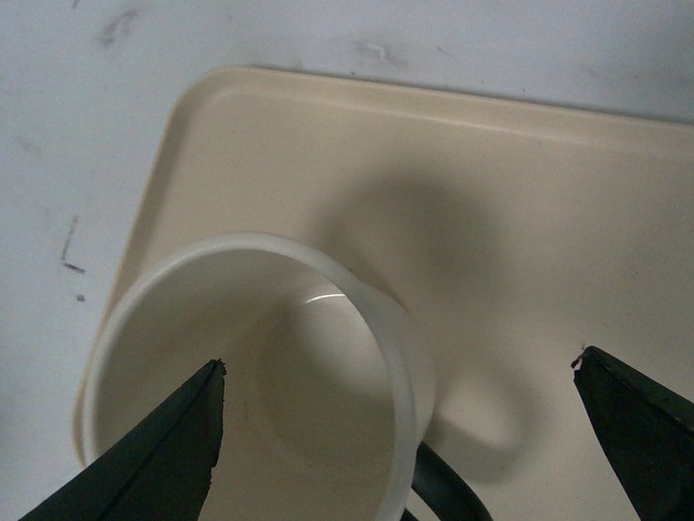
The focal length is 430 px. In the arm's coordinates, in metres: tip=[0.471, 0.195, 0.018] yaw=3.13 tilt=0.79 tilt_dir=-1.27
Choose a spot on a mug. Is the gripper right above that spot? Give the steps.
Mug: pixel (329, 395)
Where the gripper would land: (382, 362)
Gap right in the picture ≈ -0.041 m
Gap up in the picture ≈ -0.014 m
Picture right, in the arm's axes = (cos(yaw), sin(yaw)) = (cos(3.13), sin(3.13)) = (-1.000, 0.012)
Picture up, in the arm's axes = (-sin(yaw), cos(yaw)) = (-0.012, -1.000)
Move = gap right * picture right + gap up * picture up = -0.041 * (-1.000, 0.012) + (-0.014) * (-0.012, -1.000) = (0.041, 0.014) m
Target = tip + move = (0.471, 0.195) + (0.041, 0.014) = (0.512, 0.209) m
Length of the move = sqrt(0.041^2 + 0.014^2) = 0.043 m
Lined up (within 0.02 m)? 0.043 >= 0.02, so no
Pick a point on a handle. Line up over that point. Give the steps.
Handle: pixel (451, 499)
Where the gripper would land: (382, 362)
Gap right in the picture ≈ 0.011 m
Gap up in the picture ≈ -0.046 m
Picture right, in the arm's axes = (cos(yaw), sin(yaw)) = (cos(3.13), sin(3.13)) = (-1.000, 0.012)
Picture up, in the arm's axes = (-sin(yaw), cos(yaw)) = (-0.012, -1.000)
Move = gap right * picture right + gap up * picture up = 0.011 * (-1.000, 0.012) + (-0.046) * (-0.012, -1.000) = (-0.010, 0.046) m
Target = tip + move = (0.471, 0.195) + (-0.010, 0.046) = (0.461, 0.241) m
Length of the move = sqrt((-0.010)^2 + 0.046^2) = 0.047 m
Lined up before moving (within 0.02 m)? 0.047 >= 0.02, so no
